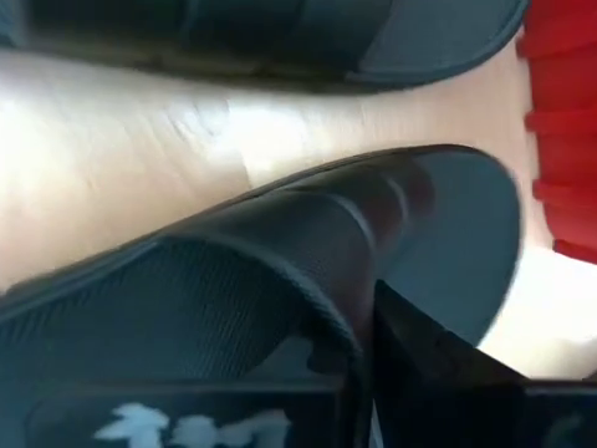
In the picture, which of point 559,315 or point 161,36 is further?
point 559,315

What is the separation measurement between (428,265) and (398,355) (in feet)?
0.340

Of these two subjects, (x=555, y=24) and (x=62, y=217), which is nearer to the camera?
(x=62, y=217)

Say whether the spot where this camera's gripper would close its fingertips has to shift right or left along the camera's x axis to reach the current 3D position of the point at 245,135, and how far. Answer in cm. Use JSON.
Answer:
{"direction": "left", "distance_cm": 3.3}

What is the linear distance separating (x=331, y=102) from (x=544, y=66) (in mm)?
92

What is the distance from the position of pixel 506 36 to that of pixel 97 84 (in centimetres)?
15.1

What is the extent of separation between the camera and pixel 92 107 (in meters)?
0.123

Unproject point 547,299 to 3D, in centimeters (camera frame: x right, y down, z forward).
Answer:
(12.4, 3.7, 19.5)

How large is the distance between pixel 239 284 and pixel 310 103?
0.221 ft

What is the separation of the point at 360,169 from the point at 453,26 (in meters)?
0.065

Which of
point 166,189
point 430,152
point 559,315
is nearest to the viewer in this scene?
point 166,189

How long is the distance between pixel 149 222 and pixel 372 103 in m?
0.090

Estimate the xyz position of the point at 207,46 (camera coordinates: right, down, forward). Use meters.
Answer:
(-0.025, -0.049, 0.112)

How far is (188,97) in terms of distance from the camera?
13.0 cm

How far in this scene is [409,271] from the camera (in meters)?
0.162

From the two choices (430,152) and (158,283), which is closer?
(158,283)

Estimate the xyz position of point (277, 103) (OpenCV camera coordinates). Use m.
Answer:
(-0.007, -0.041, 0.140)

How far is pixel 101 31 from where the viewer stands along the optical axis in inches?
4.03

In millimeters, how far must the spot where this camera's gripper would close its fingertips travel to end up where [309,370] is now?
51

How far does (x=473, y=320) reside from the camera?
18.1 cm

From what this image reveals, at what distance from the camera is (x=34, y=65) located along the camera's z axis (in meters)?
0.116

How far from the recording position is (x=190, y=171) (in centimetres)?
13.4

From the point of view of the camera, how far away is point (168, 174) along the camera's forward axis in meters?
0.132

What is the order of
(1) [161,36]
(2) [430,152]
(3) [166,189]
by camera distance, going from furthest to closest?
(2) [430,152]
(3) [166,189]
(1) [161,36]

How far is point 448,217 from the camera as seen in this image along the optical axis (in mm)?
165

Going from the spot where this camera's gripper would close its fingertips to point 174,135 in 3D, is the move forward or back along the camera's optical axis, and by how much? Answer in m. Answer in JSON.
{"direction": "forward", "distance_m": 0.022}

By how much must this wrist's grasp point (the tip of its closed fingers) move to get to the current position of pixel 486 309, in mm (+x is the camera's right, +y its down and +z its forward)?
(72, 20, 74)
